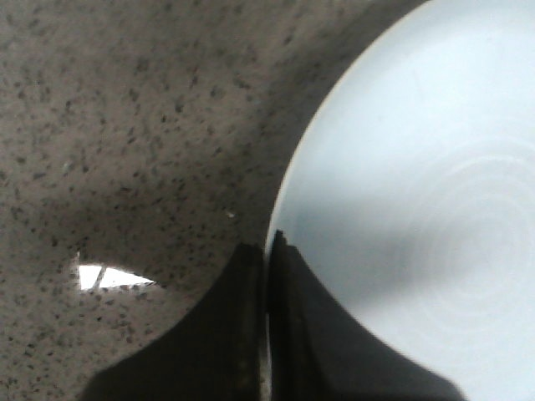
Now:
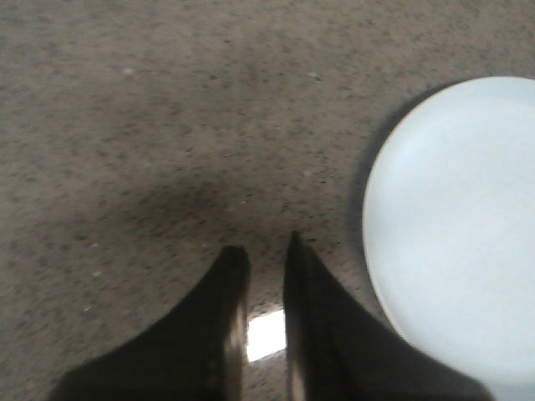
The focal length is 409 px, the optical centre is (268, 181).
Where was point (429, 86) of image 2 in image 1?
out of view
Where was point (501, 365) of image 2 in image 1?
out of view
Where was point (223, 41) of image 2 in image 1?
out of view
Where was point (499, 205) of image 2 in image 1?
out of view
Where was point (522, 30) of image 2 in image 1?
out of view
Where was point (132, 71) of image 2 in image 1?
out of view
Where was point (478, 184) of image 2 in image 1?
out of view
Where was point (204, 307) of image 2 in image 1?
on the gripper
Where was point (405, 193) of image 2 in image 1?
out of view
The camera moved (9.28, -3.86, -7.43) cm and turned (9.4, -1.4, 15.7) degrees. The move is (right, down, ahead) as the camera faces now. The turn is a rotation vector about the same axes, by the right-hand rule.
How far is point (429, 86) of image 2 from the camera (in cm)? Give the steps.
Match in image 1: out of view, so can't triangulate
Estimated depth ≈ 25.6 cm
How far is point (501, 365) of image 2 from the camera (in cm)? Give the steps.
Match in image 1: out of view, so can't triangulate
Estimated depth ≈ 23.4 cm
